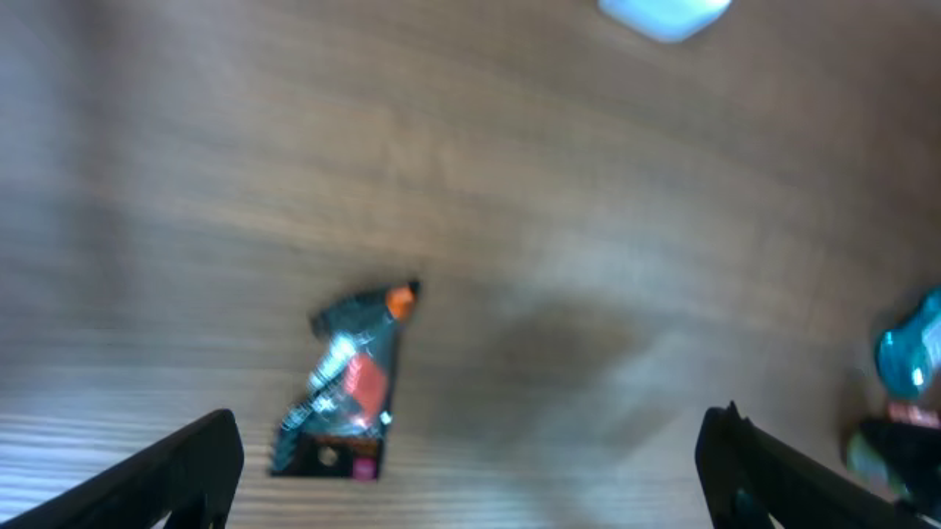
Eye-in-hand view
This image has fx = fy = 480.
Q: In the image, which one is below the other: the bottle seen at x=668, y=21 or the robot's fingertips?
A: the robot's fingertips
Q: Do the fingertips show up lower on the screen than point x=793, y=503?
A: no
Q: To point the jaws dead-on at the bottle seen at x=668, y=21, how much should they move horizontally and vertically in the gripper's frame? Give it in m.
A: 0.156 m right and 0.081 m up
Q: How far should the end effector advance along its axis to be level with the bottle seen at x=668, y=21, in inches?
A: ~13.9 in
